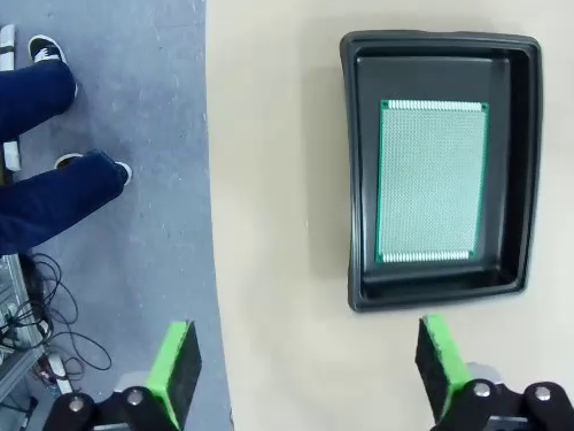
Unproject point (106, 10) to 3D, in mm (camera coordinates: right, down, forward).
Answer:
(-555, -609, 1061)

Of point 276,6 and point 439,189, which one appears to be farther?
point 439,189

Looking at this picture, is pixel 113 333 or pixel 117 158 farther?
pixel 113 333

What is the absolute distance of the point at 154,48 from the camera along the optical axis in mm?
1093

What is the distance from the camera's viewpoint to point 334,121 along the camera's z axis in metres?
0.277

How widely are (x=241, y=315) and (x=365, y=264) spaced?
4.25 inches

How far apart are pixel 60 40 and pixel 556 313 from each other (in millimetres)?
1399

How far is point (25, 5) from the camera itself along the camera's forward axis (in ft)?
3.470

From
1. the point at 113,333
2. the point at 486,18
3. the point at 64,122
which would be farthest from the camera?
the point at 113,333

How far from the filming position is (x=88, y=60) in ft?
3.642

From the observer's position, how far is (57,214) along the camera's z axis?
0.861 metres

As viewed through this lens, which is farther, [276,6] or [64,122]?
[64,122]

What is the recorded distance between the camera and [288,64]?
266 mm

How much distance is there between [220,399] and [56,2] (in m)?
1.510

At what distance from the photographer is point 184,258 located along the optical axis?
1285mm

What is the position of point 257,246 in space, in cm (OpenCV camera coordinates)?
(-2.2, 2.3, 30.9)

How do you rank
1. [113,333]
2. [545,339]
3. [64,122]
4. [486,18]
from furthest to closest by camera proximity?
[113,333] → [64,122] → [545,339] → [486,18]

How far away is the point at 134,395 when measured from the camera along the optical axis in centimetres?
10.4

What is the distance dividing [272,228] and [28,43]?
1300 mm

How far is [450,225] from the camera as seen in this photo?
294 millimetres

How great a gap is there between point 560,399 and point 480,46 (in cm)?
22.1

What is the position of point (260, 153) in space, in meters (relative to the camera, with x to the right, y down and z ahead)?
(-0.019, -0.043, 0.286)

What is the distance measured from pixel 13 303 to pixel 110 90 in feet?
2.649
